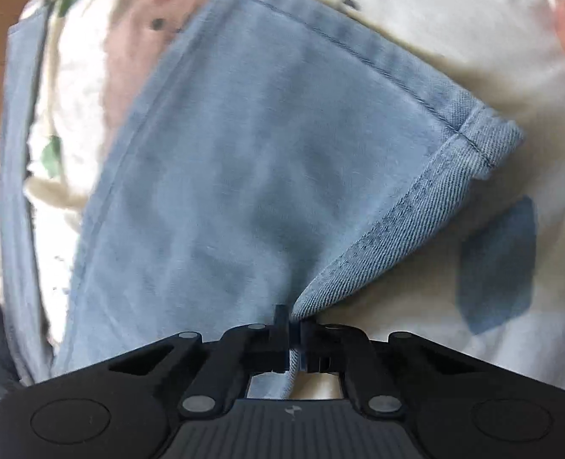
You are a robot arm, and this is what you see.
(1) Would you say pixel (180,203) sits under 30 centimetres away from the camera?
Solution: Yes
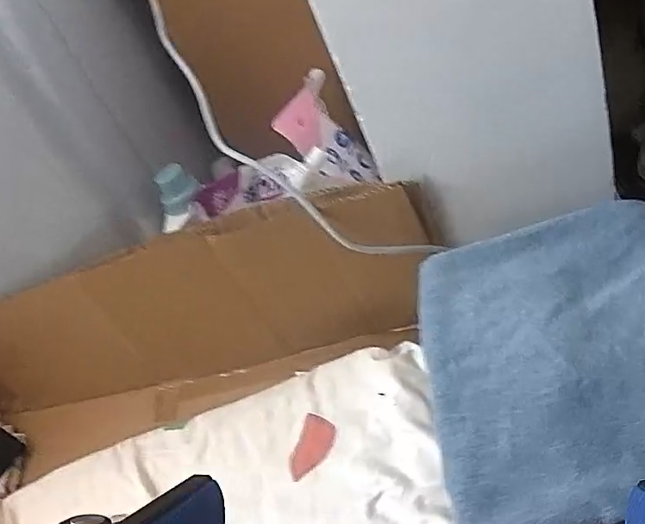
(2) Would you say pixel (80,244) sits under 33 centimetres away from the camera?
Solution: No
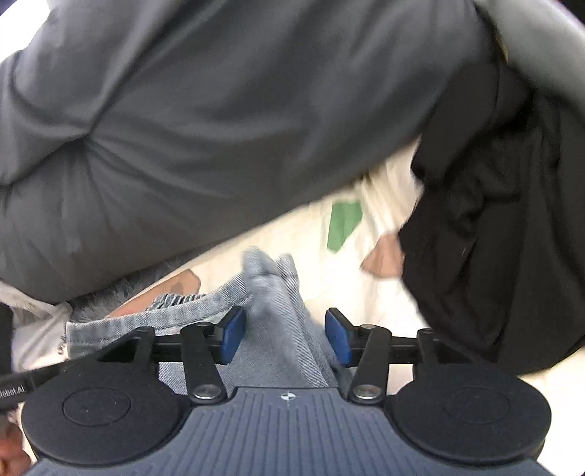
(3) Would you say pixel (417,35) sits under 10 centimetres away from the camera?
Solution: No
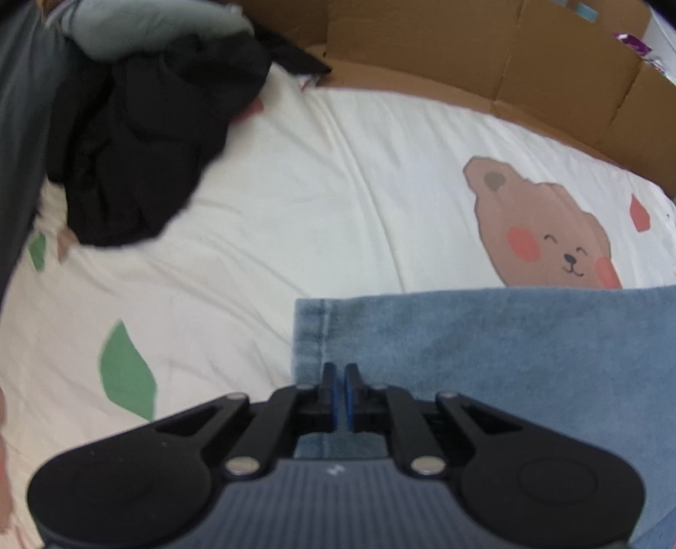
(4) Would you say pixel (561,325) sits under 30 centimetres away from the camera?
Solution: Yes
